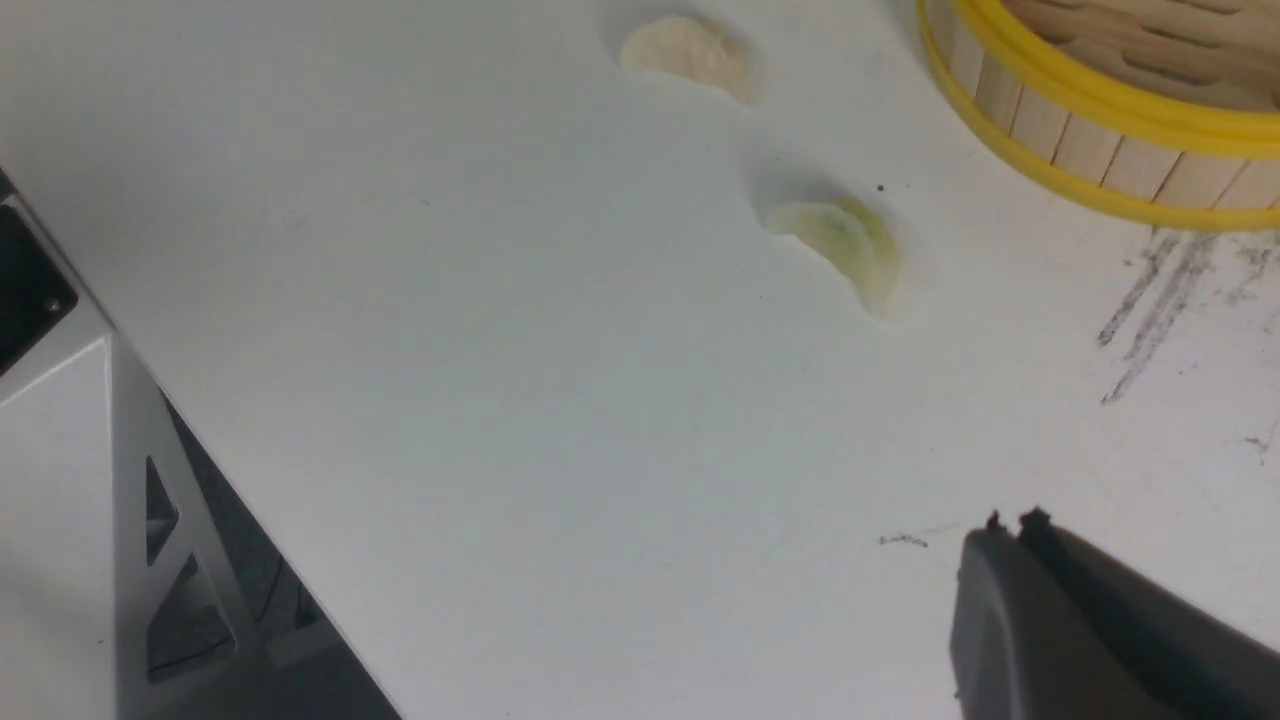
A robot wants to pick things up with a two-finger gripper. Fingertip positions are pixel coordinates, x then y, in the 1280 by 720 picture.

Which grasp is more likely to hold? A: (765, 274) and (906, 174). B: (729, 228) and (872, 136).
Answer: A

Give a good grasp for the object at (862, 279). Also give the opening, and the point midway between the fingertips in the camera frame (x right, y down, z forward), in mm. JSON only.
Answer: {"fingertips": [[803, 270], [885, 194]], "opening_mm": 45, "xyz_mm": [74, -58, 361]}

